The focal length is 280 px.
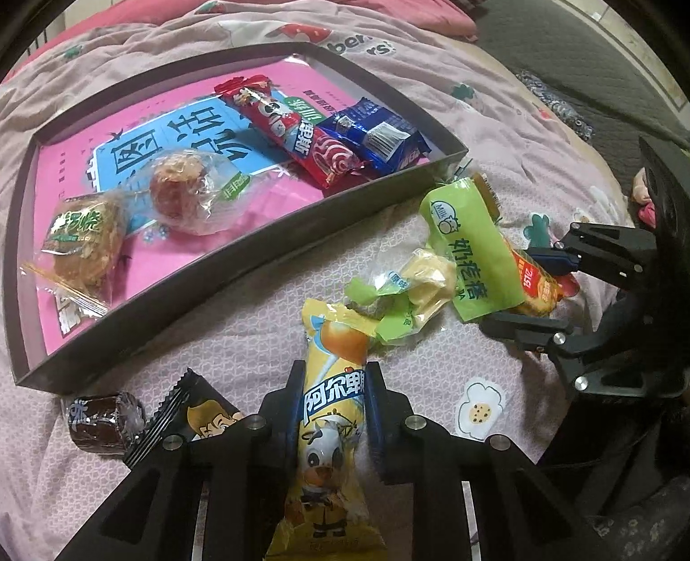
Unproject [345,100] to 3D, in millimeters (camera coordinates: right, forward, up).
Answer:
(2, 216, 165)

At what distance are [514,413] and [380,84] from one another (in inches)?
10.85

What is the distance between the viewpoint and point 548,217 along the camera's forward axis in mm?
188

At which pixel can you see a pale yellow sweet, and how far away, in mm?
[428, 283], 119 mm

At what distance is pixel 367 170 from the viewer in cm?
16.8

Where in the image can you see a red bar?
(299,134)

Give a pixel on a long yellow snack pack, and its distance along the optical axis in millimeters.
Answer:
(331, 421), 80 millimeters

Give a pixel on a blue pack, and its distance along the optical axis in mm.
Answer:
(380, 134), 158 mm

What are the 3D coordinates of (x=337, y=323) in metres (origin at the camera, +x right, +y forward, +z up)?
(-0.003, 0.113, -0.018)

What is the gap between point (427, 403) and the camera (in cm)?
12.0

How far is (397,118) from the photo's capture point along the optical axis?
0.582ft

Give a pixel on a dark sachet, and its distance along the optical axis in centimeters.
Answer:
[187, 413], 8.2 centimeters

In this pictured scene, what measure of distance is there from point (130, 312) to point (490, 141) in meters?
0.328

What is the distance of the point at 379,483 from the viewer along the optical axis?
0.097 m

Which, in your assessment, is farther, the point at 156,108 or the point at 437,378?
the point at 156,108

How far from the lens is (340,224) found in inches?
5.68

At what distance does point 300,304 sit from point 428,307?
0.059m

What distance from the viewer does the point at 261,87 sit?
0.143 metres

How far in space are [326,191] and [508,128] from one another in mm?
295

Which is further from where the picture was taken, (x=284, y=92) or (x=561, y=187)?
(x=561, y=187)

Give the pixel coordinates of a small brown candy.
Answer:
[99, 424]

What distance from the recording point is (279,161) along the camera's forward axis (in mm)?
160
